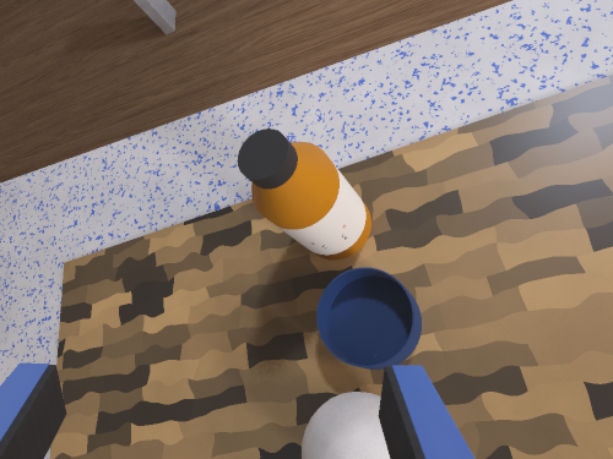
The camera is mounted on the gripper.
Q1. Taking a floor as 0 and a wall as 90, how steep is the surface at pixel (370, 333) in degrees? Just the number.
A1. 0

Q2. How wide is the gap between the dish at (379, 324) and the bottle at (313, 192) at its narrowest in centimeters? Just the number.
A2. 1.8

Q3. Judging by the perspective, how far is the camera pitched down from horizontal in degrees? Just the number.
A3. 61

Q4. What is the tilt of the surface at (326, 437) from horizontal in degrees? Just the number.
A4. 26

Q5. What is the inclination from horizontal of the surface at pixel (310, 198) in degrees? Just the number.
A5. 61

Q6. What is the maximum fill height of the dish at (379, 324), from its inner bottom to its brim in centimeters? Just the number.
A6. 2.1

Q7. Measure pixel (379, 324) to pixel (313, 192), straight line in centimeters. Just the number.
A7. 10.7

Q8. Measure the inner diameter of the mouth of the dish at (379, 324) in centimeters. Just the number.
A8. 5.9

